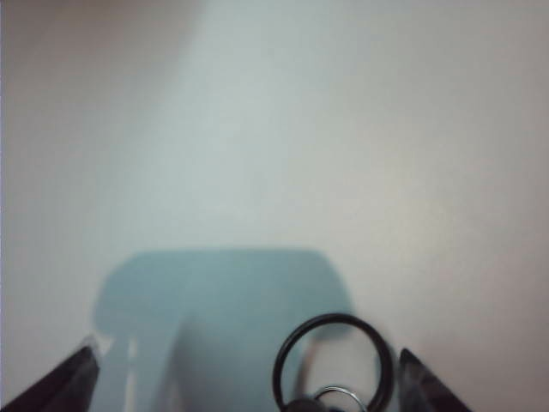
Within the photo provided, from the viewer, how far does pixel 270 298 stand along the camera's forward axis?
0.12m

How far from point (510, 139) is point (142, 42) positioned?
0.13 metres

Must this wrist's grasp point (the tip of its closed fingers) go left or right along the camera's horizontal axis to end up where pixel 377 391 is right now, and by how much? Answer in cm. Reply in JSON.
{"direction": "right", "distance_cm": 3.7}

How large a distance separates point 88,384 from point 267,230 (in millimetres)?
64

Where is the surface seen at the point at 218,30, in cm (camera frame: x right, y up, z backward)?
(-2.3, 6.4, -14.1)

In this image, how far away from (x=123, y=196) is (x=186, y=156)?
26 millimetres

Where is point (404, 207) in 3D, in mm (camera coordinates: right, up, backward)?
(38, 0, -122)

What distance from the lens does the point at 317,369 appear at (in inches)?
4.67

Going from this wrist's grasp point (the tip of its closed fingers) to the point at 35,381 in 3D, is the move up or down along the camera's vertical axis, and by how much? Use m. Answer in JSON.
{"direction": "down", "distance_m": 0.021}

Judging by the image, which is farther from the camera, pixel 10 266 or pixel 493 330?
pixel 10 266

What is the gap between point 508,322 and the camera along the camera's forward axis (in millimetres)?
113

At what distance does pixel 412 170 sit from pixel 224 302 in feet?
0.24

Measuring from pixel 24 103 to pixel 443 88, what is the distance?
0.499ft

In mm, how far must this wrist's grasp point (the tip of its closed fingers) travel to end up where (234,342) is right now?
30

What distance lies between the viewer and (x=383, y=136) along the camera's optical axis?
12.7 cm

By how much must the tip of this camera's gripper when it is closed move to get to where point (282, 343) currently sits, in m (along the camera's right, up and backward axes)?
(0.010, -0.005, -0.027)

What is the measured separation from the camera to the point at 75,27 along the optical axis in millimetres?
151

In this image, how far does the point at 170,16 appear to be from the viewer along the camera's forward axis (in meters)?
0.14

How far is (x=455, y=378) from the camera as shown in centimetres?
11.3

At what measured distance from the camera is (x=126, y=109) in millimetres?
142

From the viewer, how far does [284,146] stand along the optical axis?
5.16 inches

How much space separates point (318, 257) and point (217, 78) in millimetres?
72

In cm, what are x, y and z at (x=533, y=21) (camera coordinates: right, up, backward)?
(8.1, 6.0, -12.5)

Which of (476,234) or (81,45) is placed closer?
(476,234)
